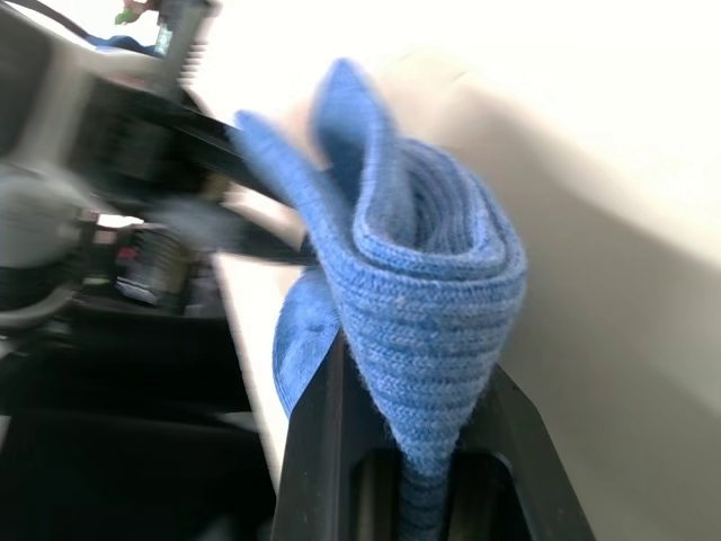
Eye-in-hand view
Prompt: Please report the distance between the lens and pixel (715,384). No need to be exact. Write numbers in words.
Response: seventy-three millimetres

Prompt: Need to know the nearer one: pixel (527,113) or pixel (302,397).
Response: pixel (302,397)

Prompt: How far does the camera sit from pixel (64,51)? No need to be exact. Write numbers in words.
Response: one hundred thirty millimetres

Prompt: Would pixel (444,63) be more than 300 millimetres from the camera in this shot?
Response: no

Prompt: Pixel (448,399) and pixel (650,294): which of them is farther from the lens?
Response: pixel (650,294)

